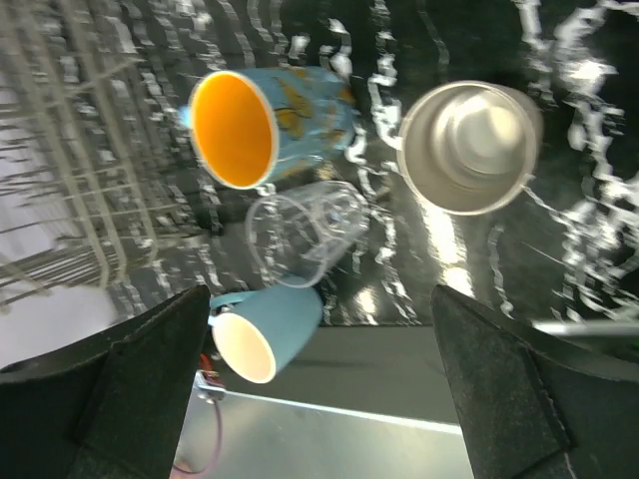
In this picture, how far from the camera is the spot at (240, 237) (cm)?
49.9 cm
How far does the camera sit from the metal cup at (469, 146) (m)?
0.297 m
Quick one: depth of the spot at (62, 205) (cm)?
75.2 cm
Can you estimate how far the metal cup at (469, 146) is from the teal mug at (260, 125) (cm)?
17.0 cm
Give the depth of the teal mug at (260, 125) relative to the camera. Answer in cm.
33.0 cm
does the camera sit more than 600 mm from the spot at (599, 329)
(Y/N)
N
